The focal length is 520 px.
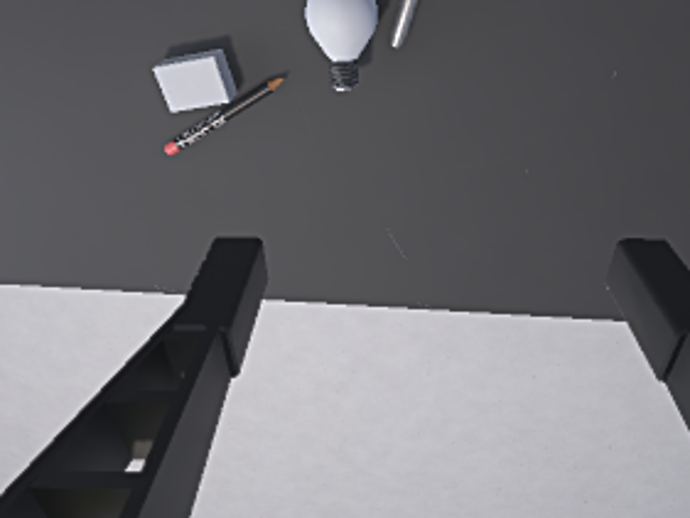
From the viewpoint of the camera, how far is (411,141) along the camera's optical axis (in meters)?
0.339

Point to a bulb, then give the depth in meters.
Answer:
(342, 25), 0.265 meters

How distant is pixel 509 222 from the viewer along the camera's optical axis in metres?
0.368

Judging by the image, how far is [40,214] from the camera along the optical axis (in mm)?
405

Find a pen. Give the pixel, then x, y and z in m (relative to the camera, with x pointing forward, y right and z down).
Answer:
(224, 116), at (0.335, -0.076, -0.091)

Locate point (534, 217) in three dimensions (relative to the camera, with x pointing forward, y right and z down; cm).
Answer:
(36.3, 13.6, -3.0)

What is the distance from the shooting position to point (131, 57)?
0.326 meters

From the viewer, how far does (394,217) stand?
375 mm

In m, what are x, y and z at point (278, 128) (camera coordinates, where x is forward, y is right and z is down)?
(0.344, -0.043, -0.086)

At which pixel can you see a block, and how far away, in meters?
(195, 79), 0.311 meters

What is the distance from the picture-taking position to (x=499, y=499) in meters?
1.712

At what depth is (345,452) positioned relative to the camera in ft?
5.358

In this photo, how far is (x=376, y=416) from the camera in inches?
59.69

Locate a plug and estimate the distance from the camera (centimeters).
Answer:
(408,3), 28.1 centimeters
